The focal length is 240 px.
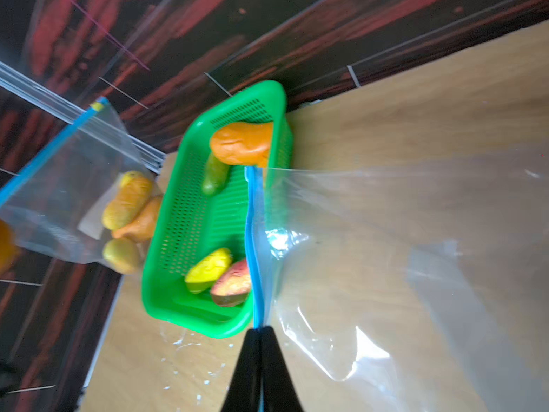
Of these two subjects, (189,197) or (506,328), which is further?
(189,197)

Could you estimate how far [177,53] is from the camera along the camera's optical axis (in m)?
0.398

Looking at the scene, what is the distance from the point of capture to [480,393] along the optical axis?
220 millimetres

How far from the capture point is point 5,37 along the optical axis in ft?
1.369

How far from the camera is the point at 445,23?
31.1cm

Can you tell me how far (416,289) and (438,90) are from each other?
0.797ft

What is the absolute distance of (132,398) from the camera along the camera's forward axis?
0.454 m

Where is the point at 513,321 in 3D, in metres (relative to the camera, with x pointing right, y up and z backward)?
(0.207, -0.095, -0.226)

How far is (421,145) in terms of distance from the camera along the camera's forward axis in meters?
0.321

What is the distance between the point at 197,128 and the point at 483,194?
47.3 cm

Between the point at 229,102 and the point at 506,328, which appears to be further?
the point at 229,102

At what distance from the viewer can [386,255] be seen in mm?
298

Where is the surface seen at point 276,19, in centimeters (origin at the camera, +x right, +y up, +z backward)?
(0.1, 24.1, -32.7)

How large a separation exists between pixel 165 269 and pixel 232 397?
0.415 m

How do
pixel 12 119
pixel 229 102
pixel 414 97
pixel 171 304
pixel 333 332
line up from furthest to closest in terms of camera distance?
1. pixel 12 119
2. pixel 229 102
3. pixel 171 304
4. pixel 414 97
5. pixel 333 332

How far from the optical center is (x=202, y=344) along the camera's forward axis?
0.404 metres

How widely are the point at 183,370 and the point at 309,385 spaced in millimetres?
246

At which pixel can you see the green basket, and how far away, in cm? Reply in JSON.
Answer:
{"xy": [167, 230], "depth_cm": 44.1}
